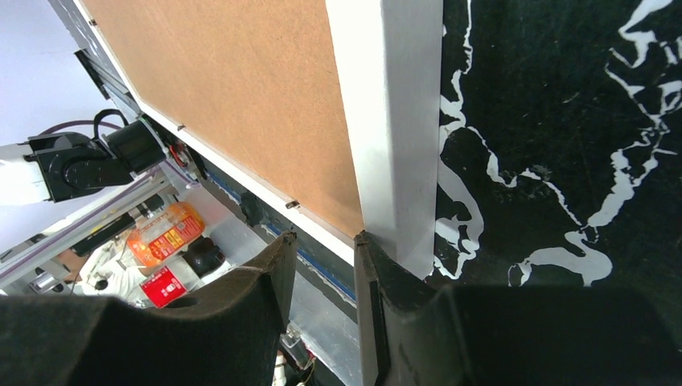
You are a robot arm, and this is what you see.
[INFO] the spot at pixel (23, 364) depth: 29 millimetres
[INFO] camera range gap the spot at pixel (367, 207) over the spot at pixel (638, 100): 61 millimetres
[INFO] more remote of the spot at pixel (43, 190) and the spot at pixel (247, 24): the spot at pixel (43, 190)
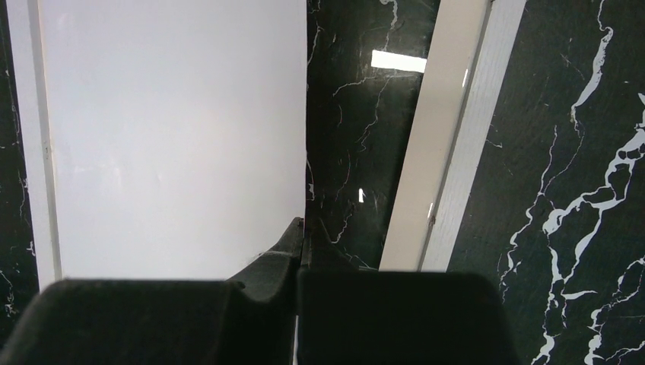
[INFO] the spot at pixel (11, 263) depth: 331 millimetres
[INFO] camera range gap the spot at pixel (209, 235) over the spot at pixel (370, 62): 49 millimetres
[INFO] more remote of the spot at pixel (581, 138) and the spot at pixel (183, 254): the spot at pixel (183, 254)
